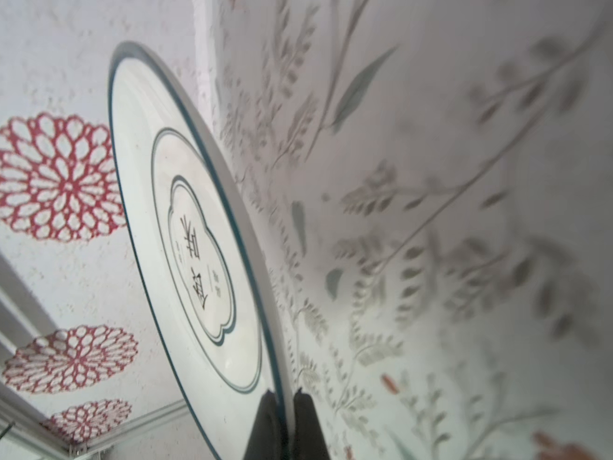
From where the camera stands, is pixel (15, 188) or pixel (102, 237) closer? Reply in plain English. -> Closer: pixel (15, 188)
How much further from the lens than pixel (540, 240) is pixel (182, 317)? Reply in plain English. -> Pixel (182, 317) sits 11.9 centimeters further back.
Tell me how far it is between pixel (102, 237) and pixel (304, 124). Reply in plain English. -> My estimate is 39.4 centimeters.
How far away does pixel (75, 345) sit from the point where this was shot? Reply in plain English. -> Approximately 53.2 centimeters.
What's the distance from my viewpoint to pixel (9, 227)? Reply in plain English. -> I'd say 35.1 centimeters.
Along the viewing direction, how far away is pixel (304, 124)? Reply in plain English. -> It's 15.1 centimeters away.
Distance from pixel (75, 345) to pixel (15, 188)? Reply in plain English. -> Around 32.6 centimeters, point to point.
